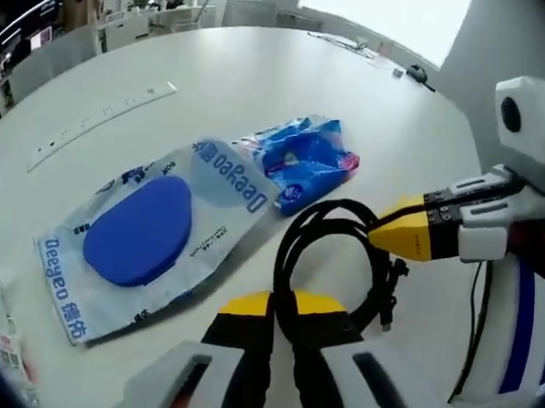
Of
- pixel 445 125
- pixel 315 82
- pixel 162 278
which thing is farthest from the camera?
pixel 445 125

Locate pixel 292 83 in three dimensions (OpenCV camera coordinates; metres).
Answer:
(0.037, -0.244, 0.377)

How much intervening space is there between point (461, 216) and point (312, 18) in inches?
95.02

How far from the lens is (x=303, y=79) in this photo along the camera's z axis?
1.329ft

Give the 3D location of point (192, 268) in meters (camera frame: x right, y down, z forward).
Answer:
(-0.055, 0.044, 0.134)

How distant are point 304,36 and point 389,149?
3.053ft

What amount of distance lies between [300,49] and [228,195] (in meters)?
0.696

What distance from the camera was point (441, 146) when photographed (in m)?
0.389

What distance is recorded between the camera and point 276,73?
39.9 cm

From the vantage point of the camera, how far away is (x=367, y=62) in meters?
0.753

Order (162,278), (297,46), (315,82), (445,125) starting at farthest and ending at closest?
(297,46) > (445,125) > (315,82) > (162,278)

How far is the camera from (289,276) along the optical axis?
0.128 m

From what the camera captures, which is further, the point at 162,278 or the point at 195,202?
the point at 195,202

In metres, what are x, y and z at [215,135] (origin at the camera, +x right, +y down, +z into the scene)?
(-0.070, -0.083, 0.242)

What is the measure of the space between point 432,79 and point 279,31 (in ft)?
4.930

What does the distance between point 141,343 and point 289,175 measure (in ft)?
0.650

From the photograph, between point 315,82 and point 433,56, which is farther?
point 433,56

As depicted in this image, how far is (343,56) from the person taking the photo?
683 millimetres

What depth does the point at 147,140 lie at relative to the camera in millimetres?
219

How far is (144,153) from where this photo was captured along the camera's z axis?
0.207 m

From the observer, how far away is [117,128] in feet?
0.733

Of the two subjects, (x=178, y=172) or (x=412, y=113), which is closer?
(x=178, y=172)
